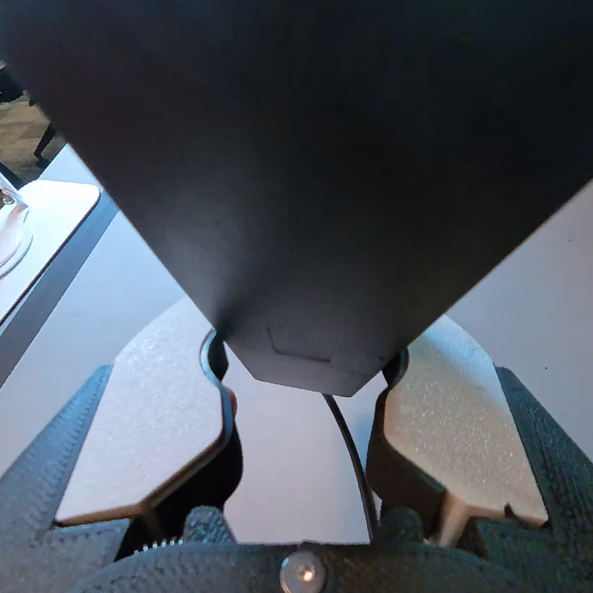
Straight-line distance, the surface at (403, 387) to the surface at (110, 284): 33.7 cm.
The z-distance from the camera to the surface at (540, 431) is 7.2 cm.
From the lens, the black USB hub at (293, 108) is about 4.0 cm away.
In camera coordinates, the white table at (588, 354) has a depth of 19.3 cm.
Judging by eye, the surface at (537, 264) is 22.8 cm from the camera.
